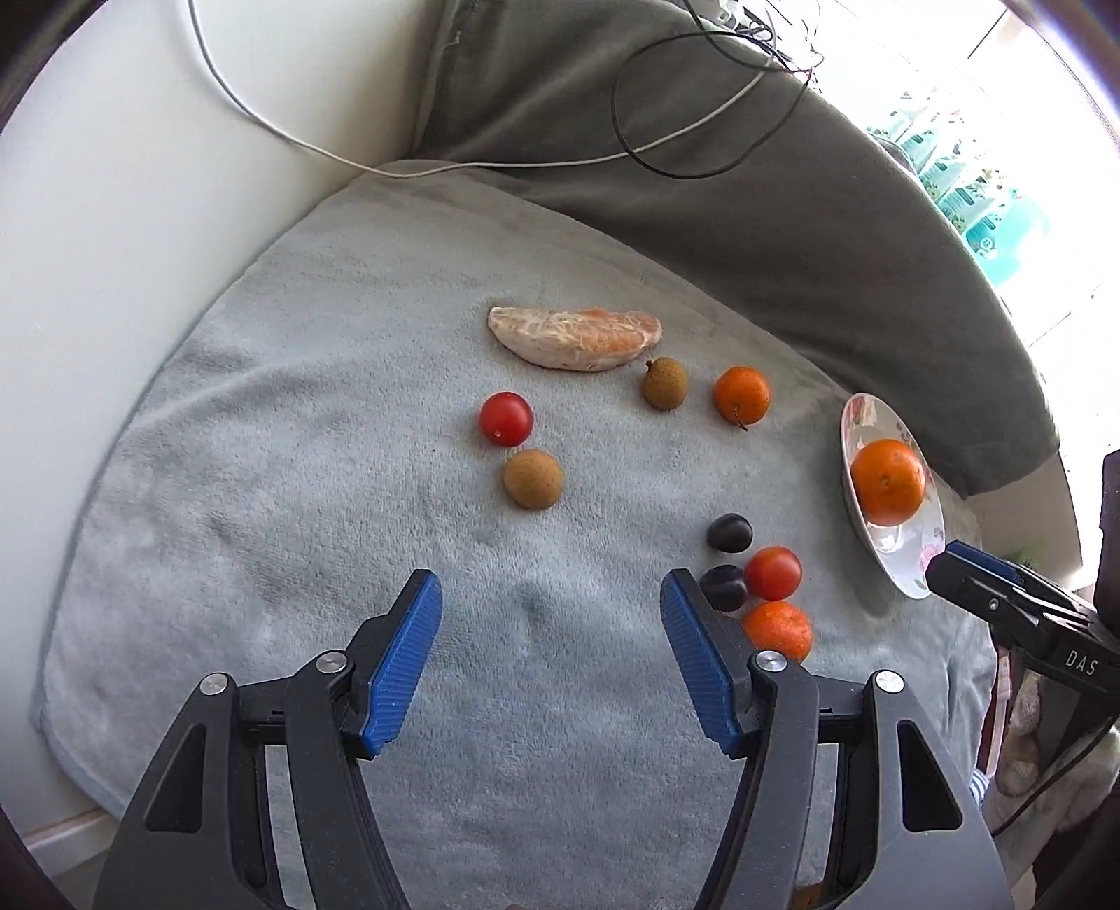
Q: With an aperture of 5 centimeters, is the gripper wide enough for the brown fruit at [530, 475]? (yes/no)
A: Yes.
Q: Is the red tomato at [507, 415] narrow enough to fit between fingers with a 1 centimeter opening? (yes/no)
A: No.
